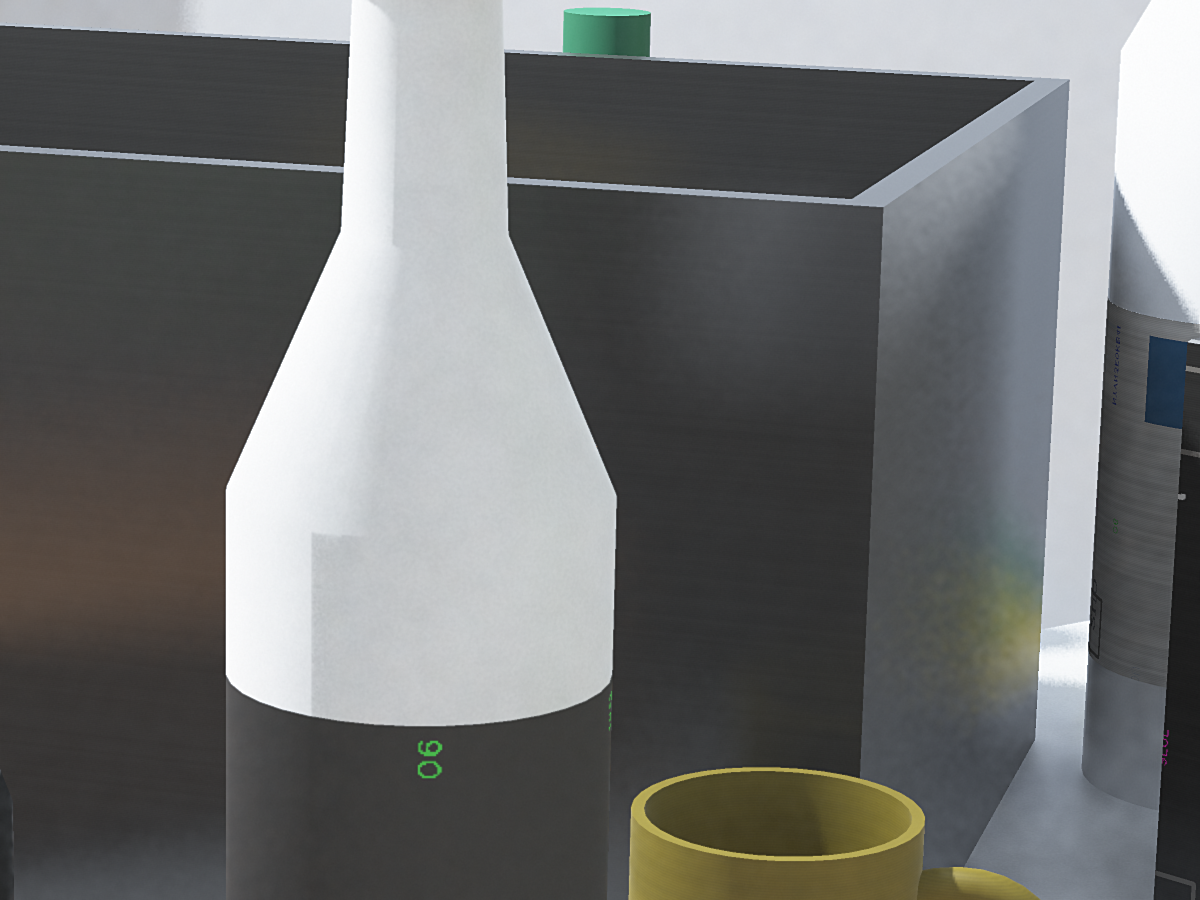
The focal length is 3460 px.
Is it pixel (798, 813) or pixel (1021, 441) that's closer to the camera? Pixel (798, 813).
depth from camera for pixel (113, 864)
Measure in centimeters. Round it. Roughly 91 centimeters.
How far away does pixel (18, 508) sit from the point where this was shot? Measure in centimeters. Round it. Roughly 90 centimeters.
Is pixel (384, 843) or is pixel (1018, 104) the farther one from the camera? Pixel (1018, 104).
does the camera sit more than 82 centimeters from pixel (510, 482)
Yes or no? No.
